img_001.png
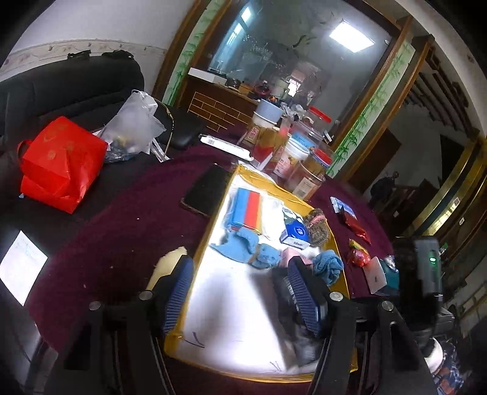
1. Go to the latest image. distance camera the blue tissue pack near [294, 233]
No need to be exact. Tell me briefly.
It's 30 centimetres away.
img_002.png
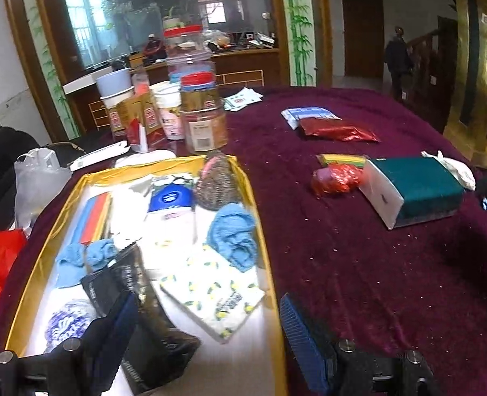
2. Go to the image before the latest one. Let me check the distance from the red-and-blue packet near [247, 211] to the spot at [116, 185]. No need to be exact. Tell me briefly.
Roughly 62 centimetres.
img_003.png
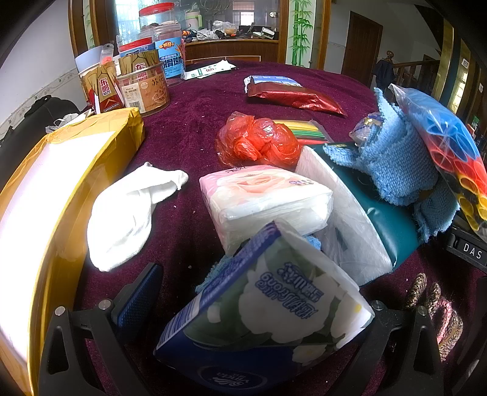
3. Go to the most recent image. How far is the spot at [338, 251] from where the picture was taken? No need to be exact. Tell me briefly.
It's roughly 9 centimetres from the lens.
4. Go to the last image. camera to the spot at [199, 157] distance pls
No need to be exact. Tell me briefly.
Depth: 18 centimetres.
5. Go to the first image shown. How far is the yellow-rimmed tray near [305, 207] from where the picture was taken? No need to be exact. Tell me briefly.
38 centimetres from the camera.
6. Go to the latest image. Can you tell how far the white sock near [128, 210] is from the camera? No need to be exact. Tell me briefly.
12 centimetres, roughly.
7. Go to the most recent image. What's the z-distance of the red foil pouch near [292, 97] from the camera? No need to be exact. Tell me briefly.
About 25 centimetres.
